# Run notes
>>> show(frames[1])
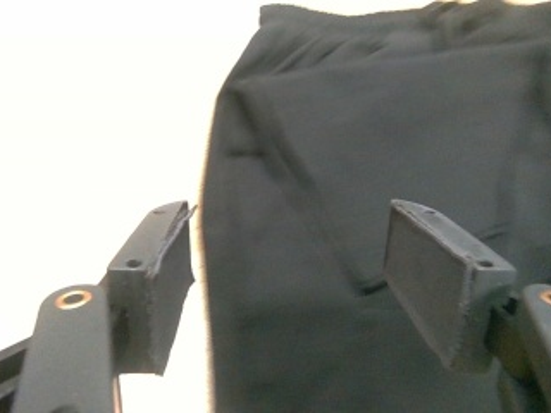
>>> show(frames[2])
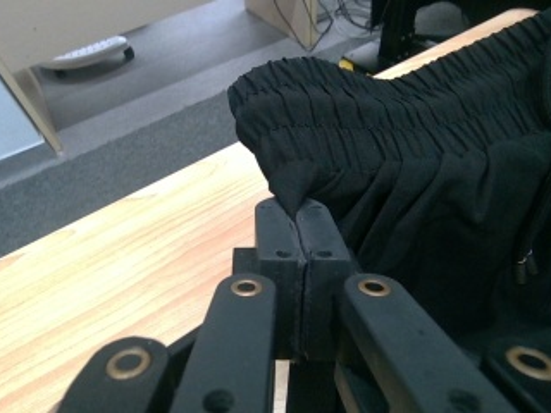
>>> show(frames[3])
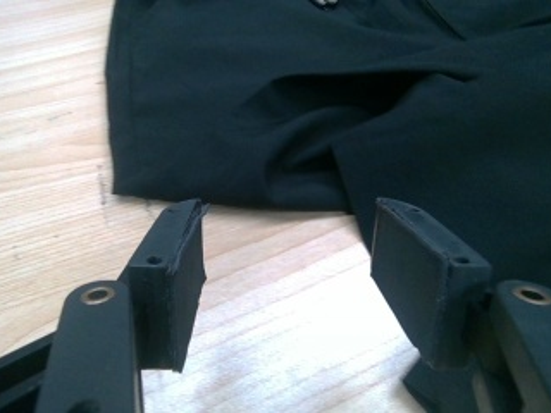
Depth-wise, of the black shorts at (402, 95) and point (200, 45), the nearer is the black shorts at (402, 95).
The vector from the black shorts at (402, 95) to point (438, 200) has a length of 73 millimeters.
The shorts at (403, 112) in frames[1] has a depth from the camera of 256 millimeters.
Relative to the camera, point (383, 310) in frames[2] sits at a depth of 66 millimeters.
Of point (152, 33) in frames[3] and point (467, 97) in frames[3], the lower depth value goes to point (467, 97) in frames[3].
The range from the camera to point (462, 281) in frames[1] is 74 millimeters.
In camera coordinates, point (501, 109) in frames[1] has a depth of 275 millimeters.
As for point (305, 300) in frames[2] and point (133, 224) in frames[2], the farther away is point (133, 224) in frames[2].
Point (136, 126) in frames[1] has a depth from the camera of 220 millimeters.
